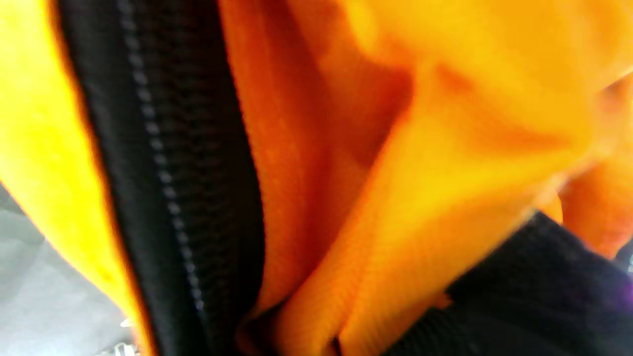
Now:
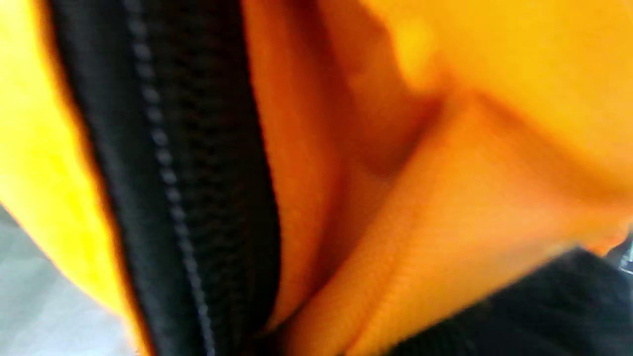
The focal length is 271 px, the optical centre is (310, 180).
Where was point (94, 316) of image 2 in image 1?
[72, 300]
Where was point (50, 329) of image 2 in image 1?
[26, 311]
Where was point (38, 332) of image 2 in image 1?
[14, 313]
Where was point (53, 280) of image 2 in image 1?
[31, 263]
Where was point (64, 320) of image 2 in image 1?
[41, 302]
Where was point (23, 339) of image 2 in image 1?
out of view
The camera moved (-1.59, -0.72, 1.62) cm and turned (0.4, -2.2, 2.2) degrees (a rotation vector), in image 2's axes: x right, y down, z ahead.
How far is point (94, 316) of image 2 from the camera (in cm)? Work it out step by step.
Match in image 1: (72, 300)
Lens distortion: small
With the camera's turn undone = (72, 300) rotated by (-0.4, 2.2, -2.2) degrees = (94, 307)
Parallax in y = 307 - 316 = -9 px, too small to triangulate
Depth ≈ 46.8 cm
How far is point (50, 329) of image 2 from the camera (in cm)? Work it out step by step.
Match in image 1: (26, 311)
Lens distortion: too large to triangulate
Depth ≈ 43.0 cm
